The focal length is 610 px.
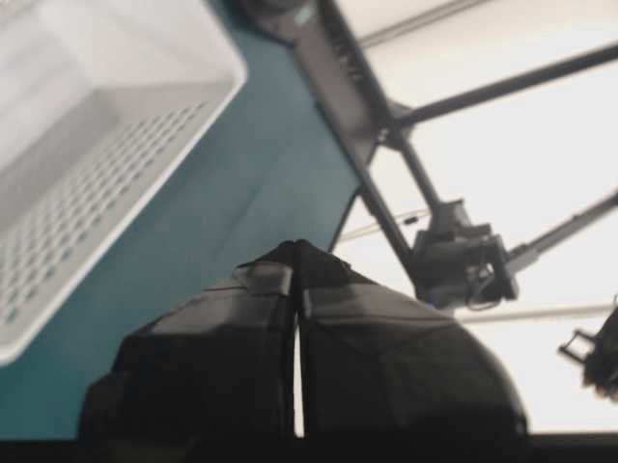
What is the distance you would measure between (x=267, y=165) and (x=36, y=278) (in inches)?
14.17

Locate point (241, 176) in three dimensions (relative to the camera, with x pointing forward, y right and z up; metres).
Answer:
(0.637, -0.058, 0.053)

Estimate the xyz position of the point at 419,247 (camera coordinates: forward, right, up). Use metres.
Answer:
(0.908, 0.180, -0.029)

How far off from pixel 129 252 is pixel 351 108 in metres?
0.436

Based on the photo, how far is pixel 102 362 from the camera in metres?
0.469

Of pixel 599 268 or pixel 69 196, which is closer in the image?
pixel 69 196

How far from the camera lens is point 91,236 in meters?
0.360

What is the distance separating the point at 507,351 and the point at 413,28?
0.818 m

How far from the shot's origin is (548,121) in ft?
3.991

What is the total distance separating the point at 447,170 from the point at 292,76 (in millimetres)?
704

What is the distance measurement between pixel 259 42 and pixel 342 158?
0.634ft

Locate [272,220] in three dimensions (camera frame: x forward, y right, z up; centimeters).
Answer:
(66.8, -2.7, 0.8)

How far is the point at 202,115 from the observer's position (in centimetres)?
45.5

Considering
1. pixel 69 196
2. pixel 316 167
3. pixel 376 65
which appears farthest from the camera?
pixel 376 65

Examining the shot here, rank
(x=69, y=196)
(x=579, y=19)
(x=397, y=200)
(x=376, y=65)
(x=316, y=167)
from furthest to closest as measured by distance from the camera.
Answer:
1. (x=376, y=65)
2. (x=579, y=19)
3. (x=397, y=200)
4. (x=316, y=167)
5. (x=69, y=196)

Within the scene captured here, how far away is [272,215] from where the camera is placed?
0.669 meters

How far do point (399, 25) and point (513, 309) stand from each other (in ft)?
2.412

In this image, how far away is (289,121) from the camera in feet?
2.365

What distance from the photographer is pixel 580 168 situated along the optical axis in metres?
1.210

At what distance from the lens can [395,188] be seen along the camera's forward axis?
95.9 cm

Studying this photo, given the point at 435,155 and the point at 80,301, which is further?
the point at 435,155

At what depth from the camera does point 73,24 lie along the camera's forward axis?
0.472m

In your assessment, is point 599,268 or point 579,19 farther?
point 599,268
